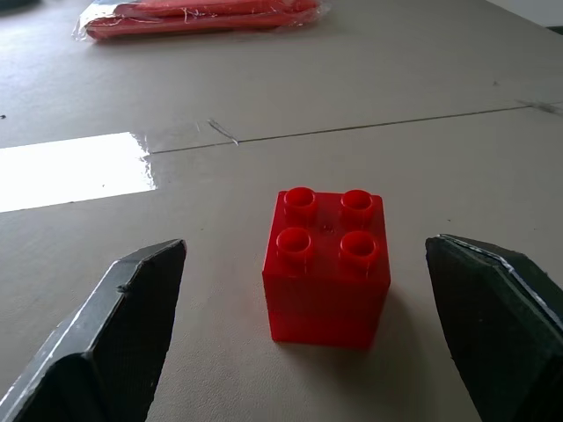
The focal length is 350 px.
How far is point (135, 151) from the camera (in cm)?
19.6
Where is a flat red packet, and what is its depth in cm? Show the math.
Location: (202, 15)
Endpoints: (77, 21), (313, 21)
Size in the image = 313 - 77 = 236 px
Physical size ~ 21.1 cm
Distance = focal length * physical size / size in the image = 350 * 21.1 / 236 = 31.3 cm
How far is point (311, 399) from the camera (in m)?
0.103
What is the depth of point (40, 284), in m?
0.136
